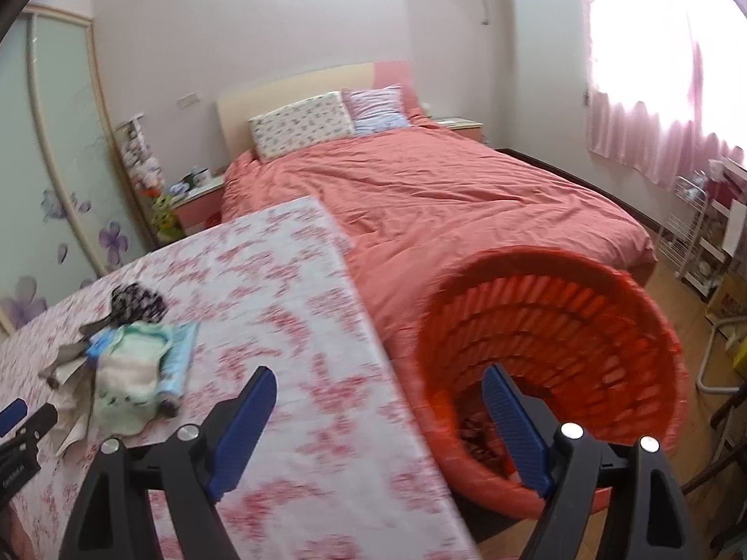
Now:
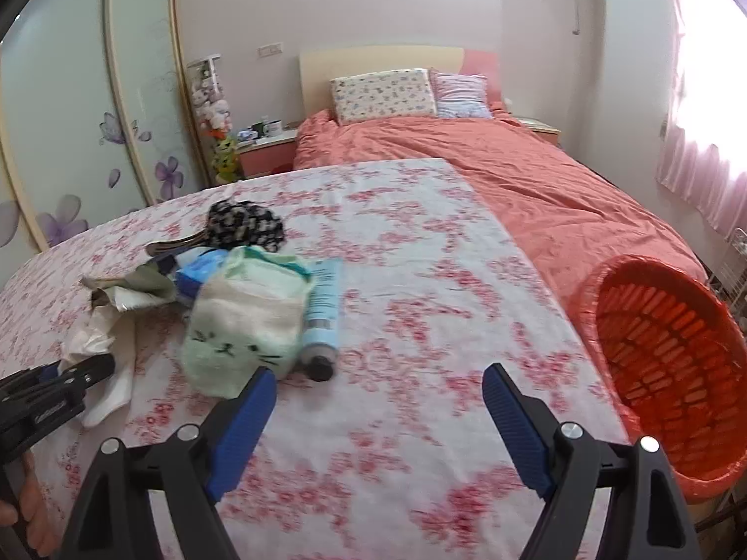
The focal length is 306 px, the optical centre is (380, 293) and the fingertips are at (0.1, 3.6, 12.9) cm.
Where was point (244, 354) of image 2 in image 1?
[123, 404]
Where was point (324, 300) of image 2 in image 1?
[175, 358]
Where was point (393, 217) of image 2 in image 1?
[245, 271]
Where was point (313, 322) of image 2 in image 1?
[164, 375]
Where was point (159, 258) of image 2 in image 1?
[82, 340]
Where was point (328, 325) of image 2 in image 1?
[172, 377]
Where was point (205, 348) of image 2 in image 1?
[103, 402]
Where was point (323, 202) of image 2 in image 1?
[199, 267]
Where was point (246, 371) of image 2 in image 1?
[128, 414]
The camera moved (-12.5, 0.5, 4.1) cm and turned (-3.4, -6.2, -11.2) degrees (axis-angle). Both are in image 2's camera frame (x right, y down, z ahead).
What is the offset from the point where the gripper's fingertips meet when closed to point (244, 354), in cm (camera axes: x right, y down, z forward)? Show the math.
Match in image 1: (123, 404)
Lens distortion: too large to triangulate
Estimated depth ≈ 15.1 cm
Right of the camera ≈ -7.3 cm
Down from the camera ≈ 3.3 cm
Offset = (right, down, depth) - fingertips = (-7.3, 3.3, 15.1) - (0.1, 3.6, 12.9) = (-7.4, -0.3, 2.2) cm
Would the fingertips close on that exact spot? no
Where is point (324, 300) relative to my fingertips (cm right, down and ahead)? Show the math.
Match in image 1: (175, 358)
Lens distortion: too large to triangulate
Estimated depth ≈ 19.6 cm
Right of the camera = (x - centre x) * depth / focal length = (324 - 380) * 19.6 / 306 = -3.6 cm
Down from the camera = (y - centre y) * depth / focal length = (300 - 293) * 19.6 / 306 = 0.4 cm
Offset = (right, down, depth) - fingertips = (-3.6, 0.4, 19.6) - (0.1, 3.6, 12.9) = (-3.7, -3.2, 6.7) cm
Would the fingertips close on that exact spot? no
